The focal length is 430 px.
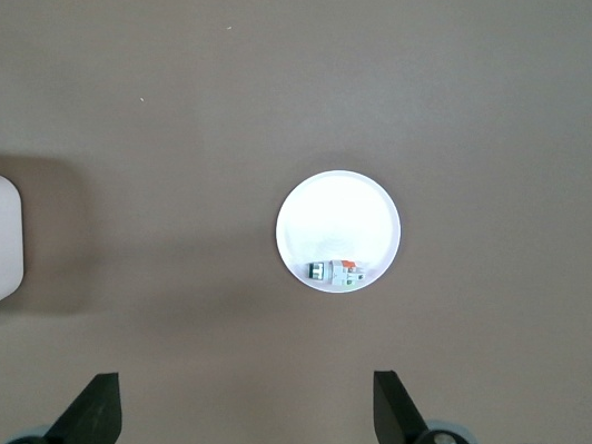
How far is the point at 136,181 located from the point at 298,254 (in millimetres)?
275

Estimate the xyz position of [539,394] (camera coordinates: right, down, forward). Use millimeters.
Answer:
(388, 276, 703)

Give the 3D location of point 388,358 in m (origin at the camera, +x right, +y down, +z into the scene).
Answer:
(0.148, 0.219, 0.694)

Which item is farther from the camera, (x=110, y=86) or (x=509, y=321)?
(x=509, y=321)

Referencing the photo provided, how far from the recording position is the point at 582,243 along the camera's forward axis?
67.1 centimetres

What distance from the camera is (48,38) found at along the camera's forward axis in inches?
24.68

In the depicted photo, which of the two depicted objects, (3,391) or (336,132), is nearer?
(336,132)

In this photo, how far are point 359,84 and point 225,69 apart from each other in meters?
0.200

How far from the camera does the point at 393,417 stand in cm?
12.3

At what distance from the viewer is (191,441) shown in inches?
28.03

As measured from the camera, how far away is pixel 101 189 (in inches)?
25.84

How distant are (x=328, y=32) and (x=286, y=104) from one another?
0.119 metres

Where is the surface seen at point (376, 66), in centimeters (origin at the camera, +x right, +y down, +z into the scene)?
(11.8, -22.9, 63.6)

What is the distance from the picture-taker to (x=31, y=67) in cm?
63.2

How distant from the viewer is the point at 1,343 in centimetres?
68.8

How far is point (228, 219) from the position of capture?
664 millimetres

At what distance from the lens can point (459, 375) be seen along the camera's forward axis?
2.290 feet

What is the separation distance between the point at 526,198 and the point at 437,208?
13.3 cm

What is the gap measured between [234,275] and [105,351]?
252 millimetres

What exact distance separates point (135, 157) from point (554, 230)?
0.650 metres

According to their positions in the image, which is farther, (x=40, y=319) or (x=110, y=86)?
(x=40, y=319)
